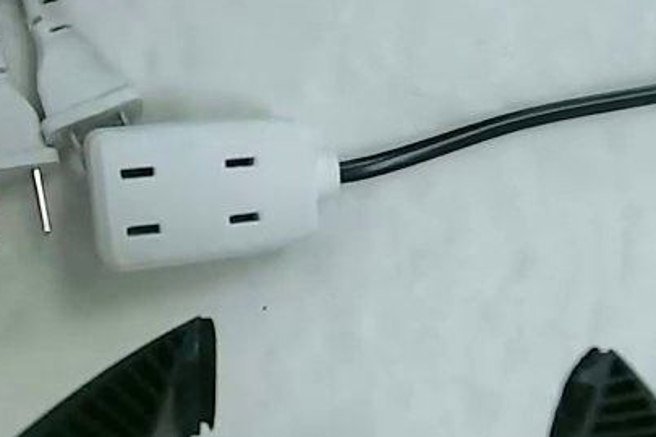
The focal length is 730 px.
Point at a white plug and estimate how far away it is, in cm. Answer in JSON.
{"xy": [185, 190], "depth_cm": 15.6}
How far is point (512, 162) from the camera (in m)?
0.183
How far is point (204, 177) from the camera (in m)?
0.157
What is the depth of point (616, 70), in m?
0.183
